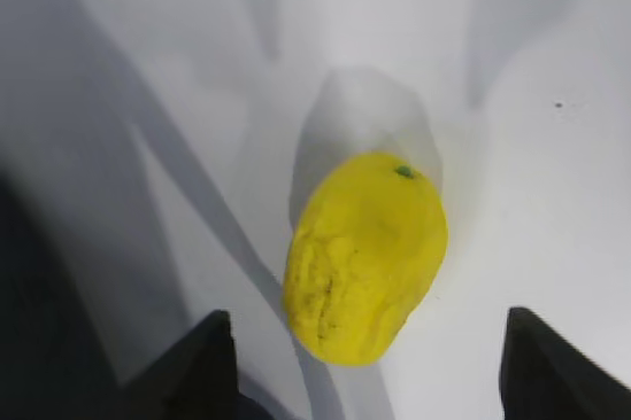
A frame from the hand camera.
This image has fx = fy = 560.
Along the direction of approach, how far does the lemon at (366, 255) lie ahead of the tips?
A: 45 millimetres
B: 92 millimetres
A
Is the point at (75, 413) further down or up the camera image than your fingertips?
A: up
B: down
B
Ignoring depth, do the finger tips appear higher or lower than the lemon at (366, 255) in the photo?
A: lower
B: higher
A
